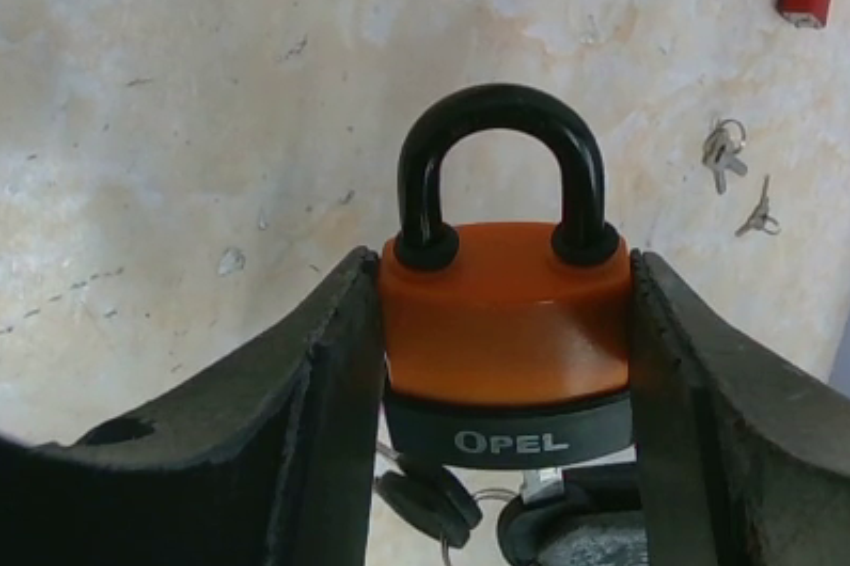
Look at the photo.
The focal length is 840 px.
check: width of the padlock at pixel (505, 312) < 0.06 meters? yes
Checking: how far is the black shackle at pixel (586, 238) from the padlock at pixel (505, 312)? Just about 0.017 meters.
